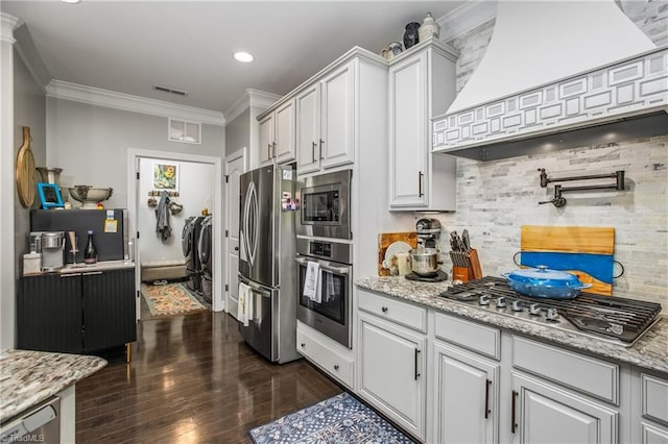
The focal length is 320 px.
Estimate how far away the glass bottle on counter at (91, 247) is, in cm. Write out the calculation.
Edges: (90, 230), (89, 263)
True size ≈ 33.5 cm
Size in the image = √((90 - 89)² + (263 - 230)²) = 33 px
Depth = focal length × true size / size in the image = 320 × 33.5 / 33 = 324.8 cm
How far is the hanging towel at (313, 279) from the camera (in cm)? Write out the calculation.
Edges: (313, 261), (311, 301)
True size ≈ 32.4 cm
Size in the image = √((313 - 311)² + (301 - 261)²) = 40 px
Depth = focal length × true size / size in the image = 320 × 32.4 / 40 = 259.2 cm
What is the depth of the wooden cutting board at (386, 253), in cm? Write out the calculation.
Edges: (389, 232), (389, 275)
True size ≈ 32.3 cm
Size in the image = 275 - 232 = 43 px
Depth = focal length × true size / size in the image = 320 × 32.3 / 43 = 240.4 cm
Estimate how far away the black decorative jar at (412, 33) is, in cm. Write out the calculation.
Edges: (411, 21), (409, 48)
True size ≈ 19.4 cm
Size in the image = √((411 - 409)² + (48 - 21)²) = 27 px
Depth = focal length × true size / size in the image = 320 × 19.4 / 27 = 229.9 cm
